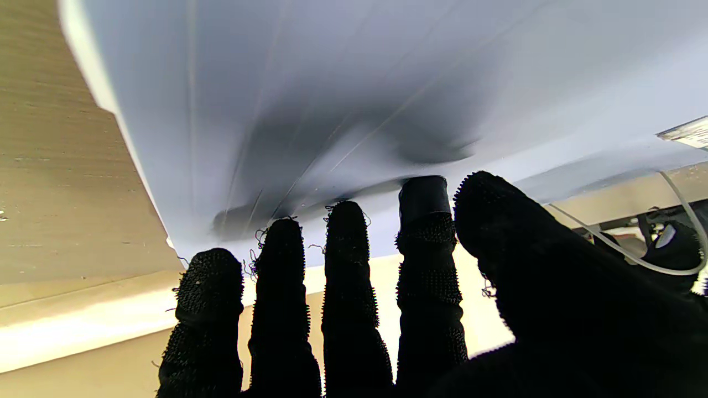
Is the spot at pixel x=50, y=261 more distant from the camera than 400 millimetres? no
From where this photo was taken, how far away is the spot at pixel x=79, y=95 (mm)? around 78 millimetres
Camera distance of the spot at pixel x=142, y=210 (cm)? around 16.9 centimetres
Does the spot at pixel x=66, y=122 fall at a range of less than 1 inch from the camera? no
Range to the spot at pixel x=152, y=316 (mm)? around 411 millimetres
